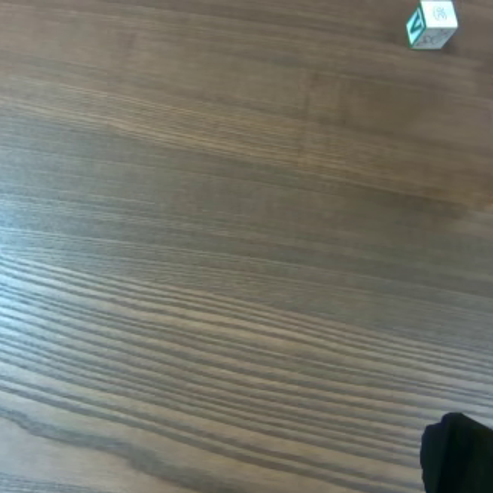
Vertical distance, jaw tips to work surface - 26.5 cm.
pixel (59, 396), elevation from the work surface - 0.0 cm.
